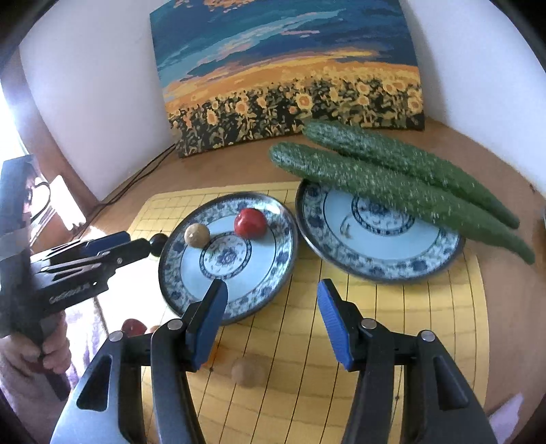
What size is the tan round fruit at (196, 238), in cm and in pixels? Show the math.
True size ~ 2.5 cm
Edges: (193, 247), (202, 224)
Apparent size = sqrt((202 - 193)**2 + (247 - 224)**2) = 25 px
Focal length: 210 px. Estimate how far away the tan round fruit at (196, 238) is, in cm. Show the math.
Distance = focal length * true size / apparent size = 210 * 2.5 / 25 = 21.0 cm
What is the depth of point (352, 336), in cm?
6.7
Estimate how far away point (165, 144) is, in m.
0.44
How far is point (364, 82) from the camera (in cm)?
25.9
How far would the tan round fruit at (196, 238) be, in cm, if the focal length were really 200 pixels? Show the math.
Distance = focal length * true size / apparent size = 200 * 2.5 / 25 = 20.0 cm
